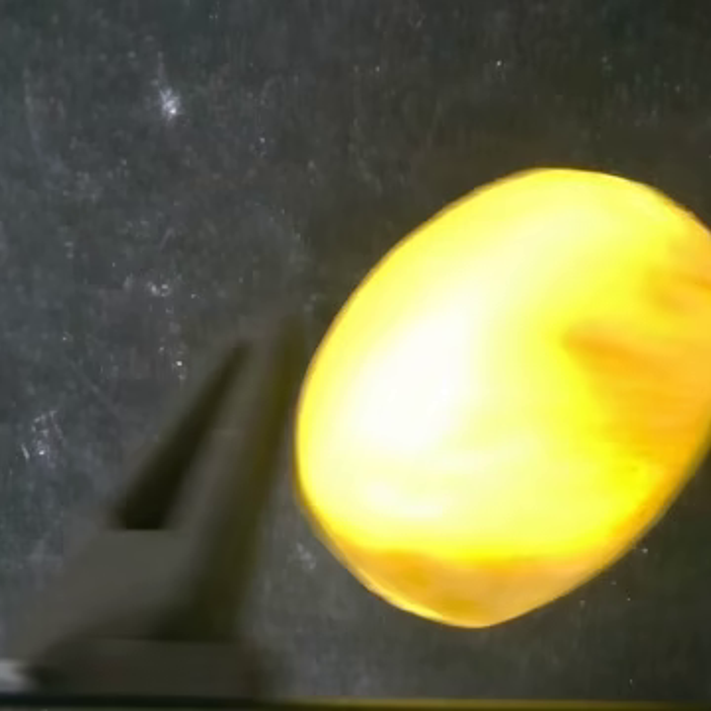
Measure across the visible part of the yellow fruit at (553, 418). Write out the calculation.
Real span: about 5.7 cm
Opposite edges: (363, 278), (669, 503)
Apparent span = sqrt((669 - 363)^2 + (503 - 278)^2) = 380 px
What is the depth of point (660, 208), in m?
0.091
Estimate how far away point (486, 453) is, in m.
0.086
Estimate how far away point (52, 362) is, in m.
0.138
